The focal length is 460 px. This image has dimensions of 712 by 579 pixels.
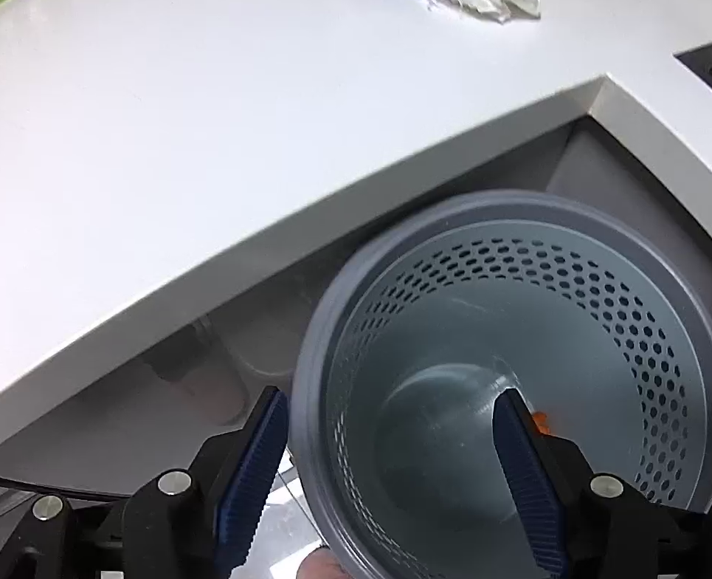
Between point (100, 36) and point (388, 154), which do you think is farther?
point (100, 36)

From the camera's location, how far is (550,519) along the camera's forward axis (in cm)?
7.3

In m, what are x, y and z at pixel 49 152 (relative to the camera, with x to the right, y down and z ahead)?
(-0.175, -0.076, 0.205)

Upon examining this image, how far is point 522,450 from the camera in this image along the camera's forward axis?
93 mm

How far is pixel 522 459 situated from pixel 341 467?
0.495 ft

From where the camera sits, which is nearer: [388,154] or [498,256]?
[388,154]

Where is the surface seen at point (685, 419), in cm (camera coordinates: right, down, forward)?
(21.8, 8.9, 23.5)

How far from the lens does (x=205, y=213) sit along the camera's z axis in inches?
7.16

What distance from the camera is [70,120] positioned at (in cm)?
21.6

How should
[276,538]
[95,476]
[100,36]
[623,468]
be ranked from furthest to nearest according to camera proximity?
[276,538], [95,476], [623,468], [100,36]

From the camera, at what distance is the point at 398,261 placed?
0.26m

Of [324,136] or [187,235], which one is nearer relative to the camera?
[187,235]

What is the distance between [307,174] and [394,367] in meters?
0.26

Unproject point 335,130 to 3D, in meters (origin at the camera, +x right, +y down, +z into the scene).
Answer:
(-0.010, -0.074, 0.202)

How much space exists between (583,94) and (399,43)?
0.383ft

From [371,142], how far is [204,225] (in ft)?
0.27

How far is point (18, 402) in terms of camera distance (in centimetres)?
15.7

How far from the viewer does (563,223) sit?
0.27m

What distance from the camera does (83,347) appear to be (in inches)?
6.39

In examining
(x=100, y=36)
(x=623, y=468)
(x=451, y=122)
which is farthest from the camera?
(x=623, y=468)

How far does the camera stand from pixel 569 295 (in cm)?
32.1

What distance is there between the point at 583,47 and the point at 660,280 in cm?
16.4

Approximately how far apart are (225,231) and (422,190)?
0.10 meters
